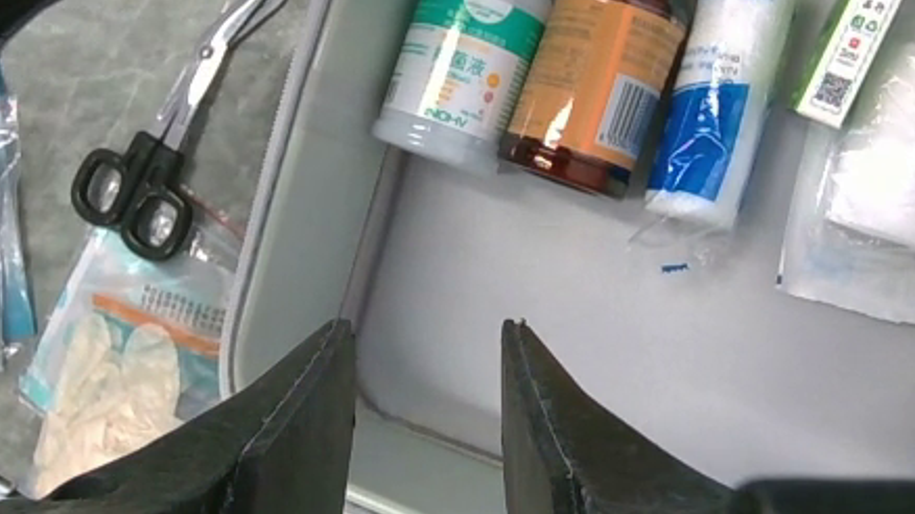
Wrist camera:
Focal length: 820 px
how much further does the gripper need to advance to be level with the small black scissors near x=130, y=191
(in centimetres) Looks like 16.0 cm.
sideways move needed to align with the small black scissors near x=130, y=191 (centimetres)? Probably 13.7 cm to the left.
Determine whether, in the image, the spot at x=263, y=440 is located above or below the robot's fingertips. The spot at x=263, y=440 appears below the robot's fingertips in the image.
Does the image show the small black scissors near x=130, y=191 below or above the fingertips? In the image, the small black scissors near x=130, y=191 is above the fingertips.
